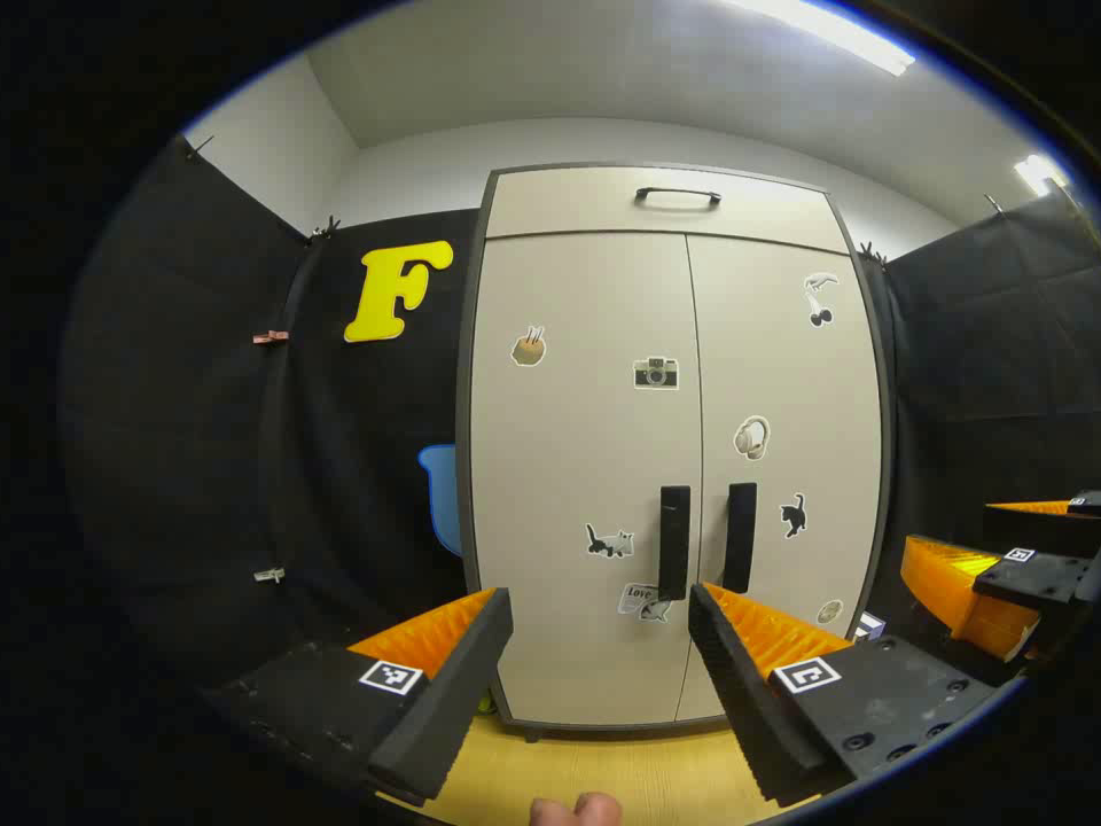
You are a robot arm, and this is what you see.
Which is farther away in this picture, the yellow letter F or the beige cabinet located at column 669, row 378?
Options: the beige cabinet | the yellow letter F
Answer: the yellow letter F
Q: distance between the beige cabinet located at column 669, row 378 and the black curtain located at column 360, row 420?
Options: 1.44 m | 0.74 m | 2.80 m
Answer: 0.74 m
